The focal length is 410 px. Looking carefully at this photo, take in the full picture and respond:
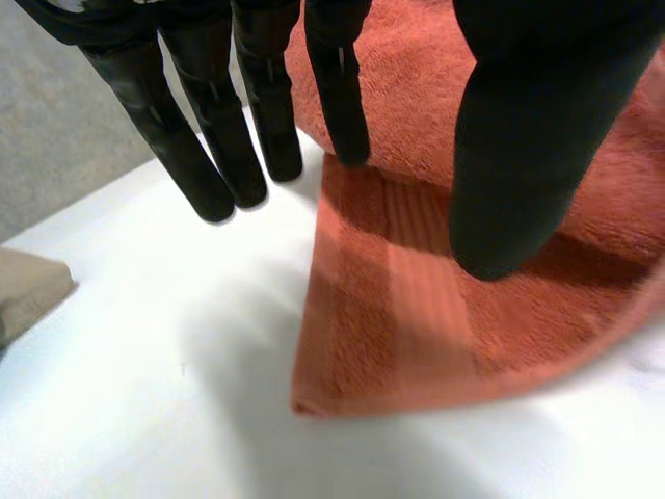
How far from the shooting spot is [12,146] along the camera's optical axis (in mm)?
552

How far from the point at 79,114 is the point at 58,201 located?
0.131 m

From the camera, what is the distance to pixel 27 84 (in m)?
0.541

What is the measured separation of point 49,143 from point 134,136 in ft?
0.372

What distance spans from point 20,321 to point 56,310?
2.3 cm

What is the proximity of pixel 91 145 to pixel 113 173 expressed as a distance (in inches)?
1.93

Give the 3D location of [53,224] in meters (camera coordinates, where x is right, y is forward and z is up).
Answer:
(-0.394, 0.569, 0.041)

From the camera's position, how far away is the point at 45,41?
1.766 feet

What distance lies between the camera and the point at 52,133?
0.572 meters

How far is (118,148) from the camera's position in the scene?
627 mm

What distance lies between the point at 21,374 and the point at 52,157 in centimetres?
42.7

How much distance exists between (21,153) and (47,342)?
1.342ft

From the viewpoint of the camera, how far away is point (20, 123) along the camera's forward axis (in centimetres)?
54.9

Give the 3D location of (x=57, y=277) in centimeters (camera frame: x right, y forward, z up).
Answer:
(-21.7, 31.8, -1.9)

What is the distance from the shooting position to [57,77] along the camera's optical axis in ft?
1.830

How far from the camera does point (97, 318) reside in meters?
0.291

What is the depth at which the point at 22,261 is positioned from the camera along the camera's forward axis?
307 millimetres

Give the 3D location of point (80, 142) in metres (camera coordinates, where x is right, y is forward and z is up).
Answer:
(-0.372, 0.595, 0.162)
